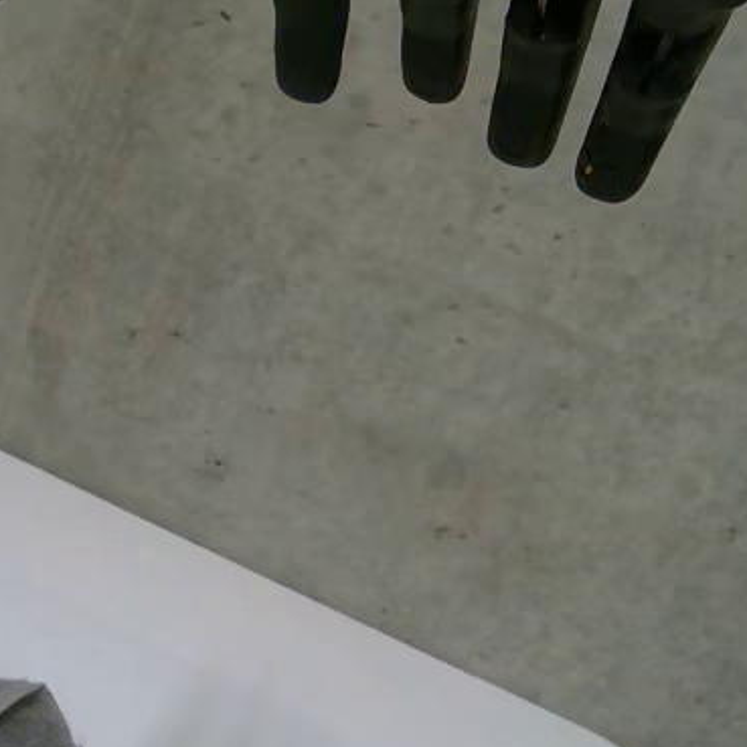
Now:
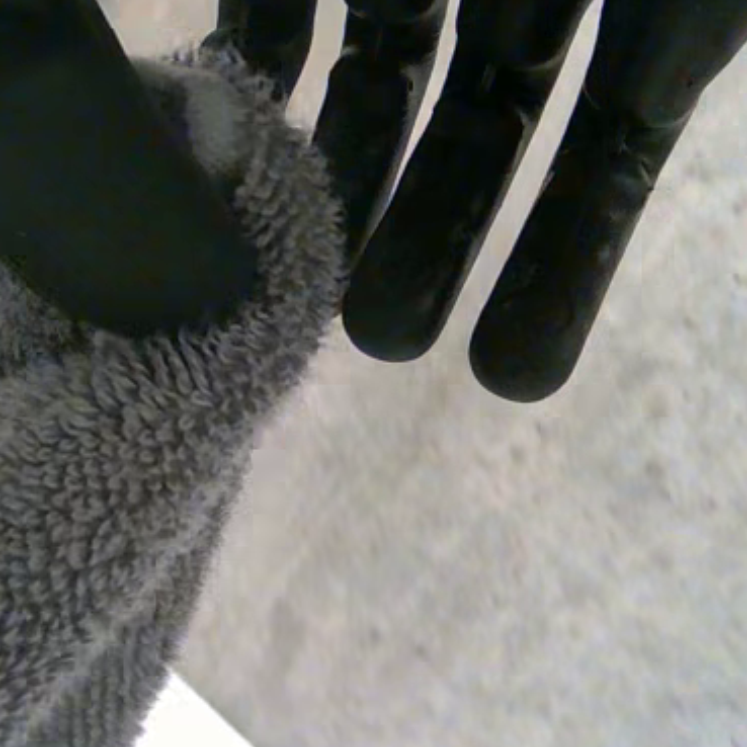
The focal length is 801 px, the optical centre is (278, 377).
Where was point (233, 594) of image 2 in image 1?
out of view
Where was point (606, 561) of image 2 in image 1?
[327, 202]
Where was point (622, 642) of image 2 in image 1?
[354, 274]
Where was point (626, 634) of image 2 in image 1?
[356, 266]
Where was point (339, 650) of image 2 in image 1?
[101, 356]
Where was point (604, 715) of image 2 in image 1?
[349, 345]
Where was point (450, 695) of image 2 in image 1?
[212, 367]
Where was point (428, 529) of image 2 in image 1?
[158, 214]
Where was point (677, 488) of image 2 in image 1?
[379, 115]
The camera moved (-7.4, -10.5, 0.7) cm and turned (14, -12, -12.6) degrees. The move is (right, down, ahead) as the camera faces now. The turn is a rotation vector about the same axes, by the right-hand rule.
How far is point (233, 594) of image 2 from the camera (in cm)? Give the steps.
Match in image 1: out of view, so can't triangulate
Depth by eye ~ 75.3 cm
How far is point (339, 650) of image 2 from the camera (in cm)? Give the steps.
Match in image 1: (101, 356)
Lens distortion: small
Corrected for the turn = (101, 356) rotated by (-14, 12, 12.6) degrees = (257, 532)
Shift in y = 532 - 650 = -118 px
Pixels from centre = 532 - 377 = 155 px
Depth = (focal length * move down - pixels from centre * move ahead) / shift = (801 * (-10.5) - 155 * 0.7) / (-118) = (-8410.5 - 108.5) / (-118) = -8519 / (-118) = 72.2 cm
